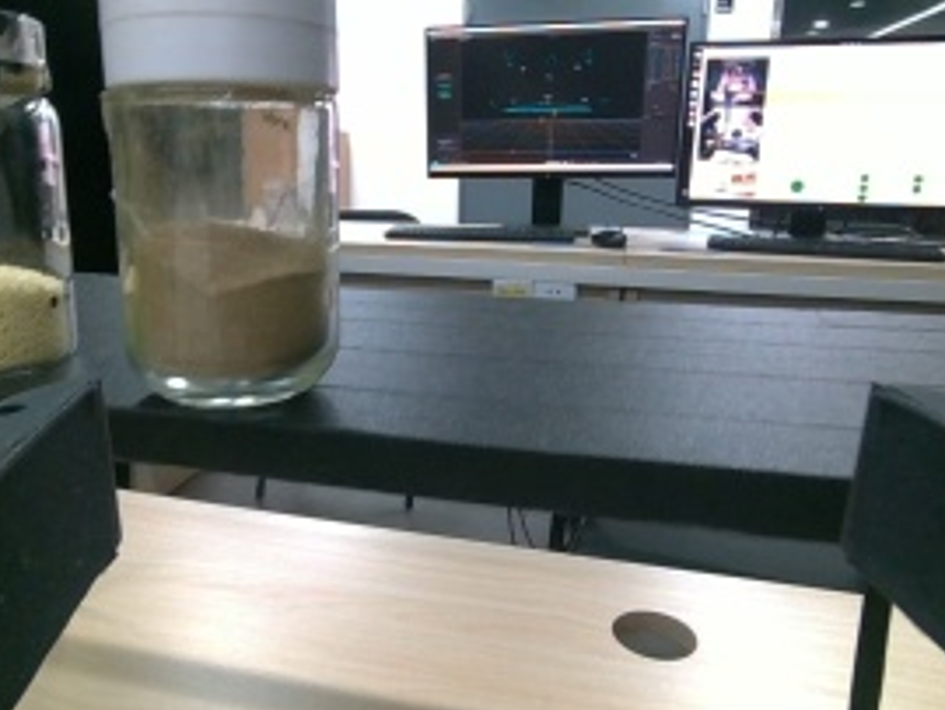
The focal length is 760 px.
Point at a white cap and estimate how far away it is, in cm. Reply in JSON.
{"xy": [215, 1], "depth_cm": 16.8}
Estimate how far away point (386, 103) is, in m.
4.428
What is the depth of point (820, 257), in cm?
146.1
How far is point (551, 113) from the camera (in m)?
1.778
